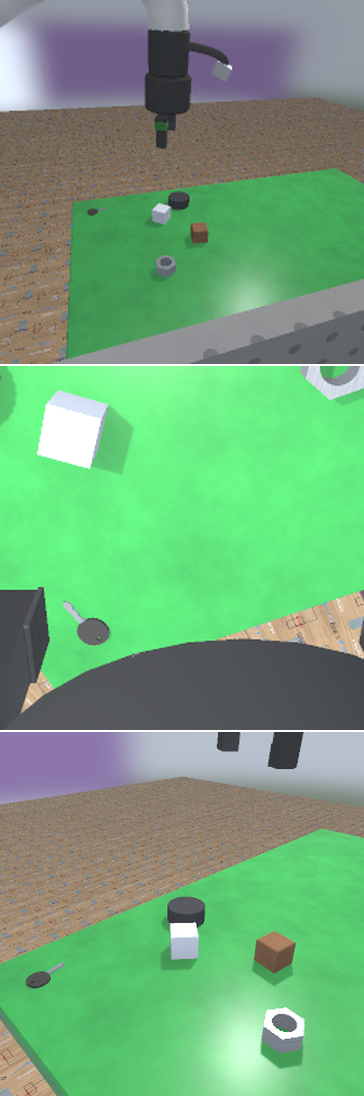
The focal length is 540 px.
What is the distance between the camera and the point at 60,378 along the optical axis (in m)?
0.36

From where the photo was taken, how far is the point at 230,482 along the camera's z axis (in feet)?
1.33

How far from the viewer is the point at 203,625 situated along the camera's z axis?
0.47 meters

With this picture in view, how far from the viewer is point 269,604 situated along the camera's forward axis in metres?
0.46
